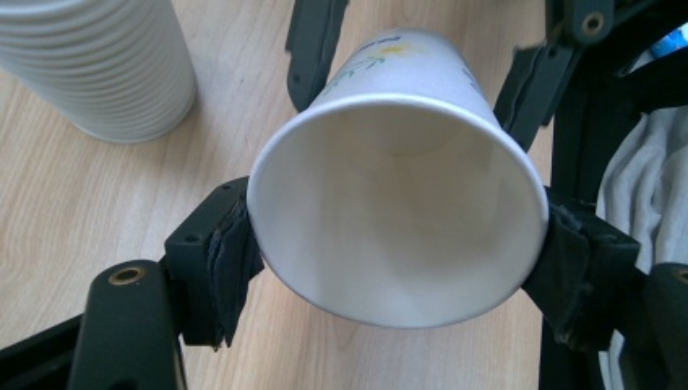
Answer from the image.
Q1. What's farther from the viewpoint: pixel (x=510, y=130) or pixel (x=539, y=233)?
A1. pixel (x=510, y=130)

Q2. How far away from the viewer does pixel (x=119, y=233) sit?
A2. 184 millimeters

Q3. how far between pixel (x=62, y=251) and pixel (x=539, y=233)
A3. 211 millimeters

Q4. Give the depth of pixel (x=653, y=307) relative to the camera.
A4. 62 millimeters

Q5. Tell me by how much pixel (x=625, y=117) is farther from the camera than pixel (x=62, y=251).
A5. 120 millimeters

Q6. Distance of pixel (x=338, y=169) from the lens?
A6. 130 millimeters

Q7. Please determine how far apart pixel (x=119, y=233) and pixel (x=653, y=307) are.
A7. 212 millimeters

